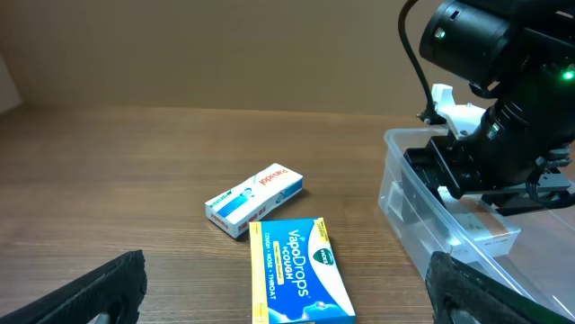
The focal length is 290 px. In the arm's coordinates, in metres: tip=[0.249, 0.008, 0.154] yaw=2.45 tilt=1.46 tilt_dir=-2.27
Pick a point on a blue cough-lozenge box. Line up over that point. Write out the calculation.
Blue cough-lozenge box: pixel (298, 289)
Where the gripper would land: below the picture
Gap right in the picture ≈ 0.016 m
Gap up in the picture ≈ 0.084 m
Picture right, in the arm's axes = (cos(yaw), sin(yaw)) = (cos(2.45), sin(2.45)) = (-0.770, 0.638)
Picture up, in the arm's axes = (-sin(yaw), cos(yaw)) = (-0.638, -0.770)
Move = gap right * picture right + gap up * picture up = 0.016 * (-0.770, 0.638) + 0.084 * (-0.638, -0.770) = (-0.066, -0.054) m
Goal = tip + move = (0.249, 0.008) + (-0.066, -0.054) = (0.183, -0.046) m
Distance to move = sqrt((-0.066)^2 + (-0.054)^2) = 0.085 m
Lined up before moving (within 0.02 m)? 0.085 >= 0.02, so no
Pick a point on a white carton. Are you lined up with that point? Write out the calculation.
White carton: pixel (244, 203)
Where the gripper would land: below the picture
Gap right in the picture ≈ -0.041 m
Gap up in the picture ≈ 0.189 m
Picture right, in the arm's axes = (cos(yaw), sin(yaw)) = (cos(2.45), sin(2.45)) = (-0.770, 0.638)
Picture up, in the arm's axes = (-sin(yaw), cos(yaw)) = (-0.638, -0.770)
Move = gap right * picture right + gap up * picture up = -0.041 * (-0.770, 0.638) + 0.189 * (-0.638, -0.770) = (-0.089, -0.172) m
Goal = tip + move = (0.249, 0.008) + (-0.089, -0.172) = (0.160, -0.164) m
Distance to move = sqrt((-0.089)^2 + (-0.172)^2) = 0.194 m
Lined up (within 0.02 m)? 0.194 >= 0.02, so no
